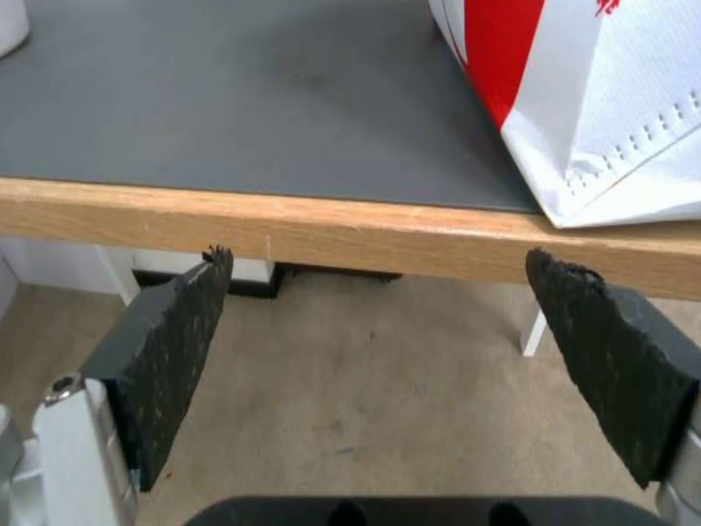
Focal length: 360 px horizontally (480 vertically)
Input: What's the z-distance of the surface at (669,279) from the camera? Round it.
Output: 17 cm.
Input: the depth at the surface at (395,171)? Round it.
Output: 21 cm.
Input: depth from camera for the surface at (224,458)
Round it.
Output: 92 cm.
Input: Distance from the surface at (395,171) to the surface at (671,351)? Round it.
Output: 15 cm.
